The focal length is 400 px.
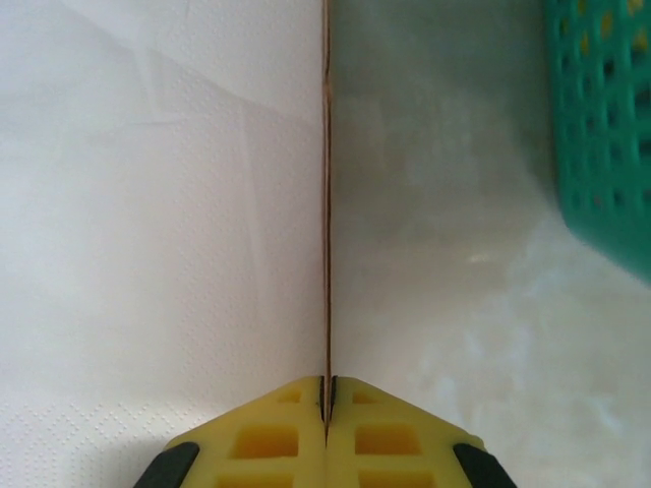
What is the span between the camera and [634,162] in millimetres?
93

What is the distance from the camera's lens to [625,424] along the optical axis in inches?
6.06

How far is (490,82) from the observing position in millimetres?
142

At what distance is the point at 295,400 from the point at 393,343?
0.076 m

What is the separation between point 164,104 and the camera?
0.461 ft

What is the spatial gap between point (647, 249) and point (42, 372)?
0.198 m

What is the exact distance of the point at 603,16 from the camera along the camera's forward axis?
0.332 feet

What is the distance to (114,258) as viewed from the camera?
14.5 cm

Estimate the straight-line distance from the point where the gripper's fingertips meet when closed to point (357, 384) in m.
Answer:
0.012

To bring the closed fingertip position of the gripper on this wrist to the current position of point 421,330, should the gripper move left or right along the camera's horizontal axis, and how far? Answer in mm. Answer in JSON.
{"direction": "right", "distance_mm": 35}

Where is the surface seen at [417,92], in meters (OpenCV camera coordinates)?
(0.033, -0.056, 0.142)

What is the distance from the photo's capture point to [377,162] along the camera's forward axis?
14.4 centimetres

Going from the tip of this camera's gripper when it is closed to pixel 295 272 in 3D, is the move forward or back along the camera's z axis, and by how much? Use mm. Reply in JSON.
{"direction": "forward", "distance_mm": 53}

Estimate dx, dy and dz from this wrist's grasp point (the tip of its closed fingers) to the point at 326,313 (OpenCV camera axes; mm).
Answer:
(-1, -11, 55)

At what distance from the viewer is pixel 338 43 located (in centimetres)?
14.0

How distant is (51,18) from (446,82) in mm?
140

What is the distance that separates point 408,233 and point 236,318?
7.0 centimetres

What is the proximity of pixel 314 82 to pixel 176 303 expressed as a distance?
94mm

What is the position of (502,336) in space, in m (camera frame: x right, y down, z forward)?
(0.067, 0.033, 0.150)

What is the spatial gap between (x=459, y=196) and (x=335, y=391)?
92 millimetres

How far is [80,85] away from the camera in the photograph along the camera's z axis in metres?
0.139

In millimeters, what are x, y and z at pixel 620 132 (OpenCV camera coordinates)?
(72, -28, 97)
